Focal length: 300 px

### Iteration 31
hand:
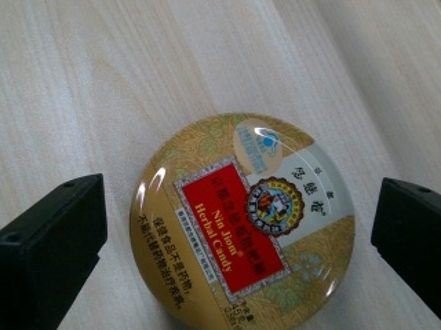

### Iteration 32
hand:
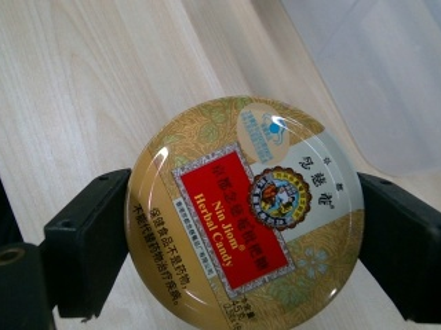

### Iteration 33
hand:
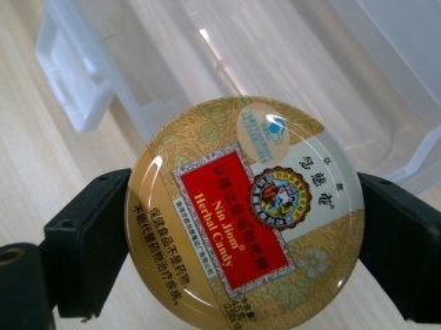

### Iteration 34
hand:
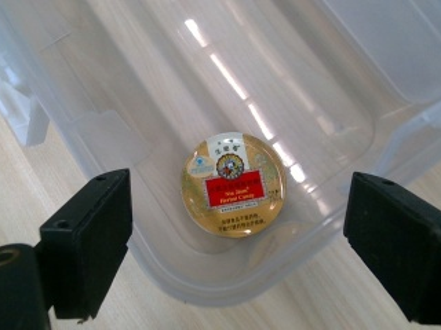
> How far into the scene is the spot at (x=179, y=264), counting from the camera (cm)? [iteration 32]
7.3 centimetres.
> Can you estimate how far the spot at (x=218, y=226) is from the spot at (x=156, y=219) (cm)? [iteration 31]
1.9 centimetres.
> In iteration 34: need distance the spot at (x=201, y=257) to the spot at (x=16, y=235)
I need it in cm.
13.5 centimetres.
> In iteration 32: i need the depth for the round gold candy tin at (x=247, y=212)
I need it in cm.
7.4 centimetres.
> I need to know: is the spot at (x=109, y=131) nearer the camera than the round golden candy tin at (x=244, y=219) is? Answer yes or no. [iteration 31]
No.
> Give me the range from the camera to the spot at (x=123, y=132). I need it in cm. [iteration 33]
24.0 centimetres.
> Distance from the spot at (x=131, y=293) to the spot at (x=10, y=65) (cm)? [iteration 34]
16.0 centimetres.
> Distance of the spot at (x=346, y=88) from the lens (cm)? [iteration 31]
12.2 centimetres.
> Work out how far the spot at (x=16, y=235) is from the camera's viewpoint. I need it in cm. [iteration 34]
21.0 centimetres.
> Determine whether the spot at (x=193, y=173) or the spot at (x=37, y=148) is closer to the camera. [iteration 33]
The spot at (x=193, y=173).
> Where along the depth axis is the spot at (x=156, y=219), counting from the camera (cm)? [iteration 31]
9.2 centimetres.
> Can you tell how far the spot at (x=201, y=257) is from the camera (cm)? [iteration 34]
21.6 centimetres.
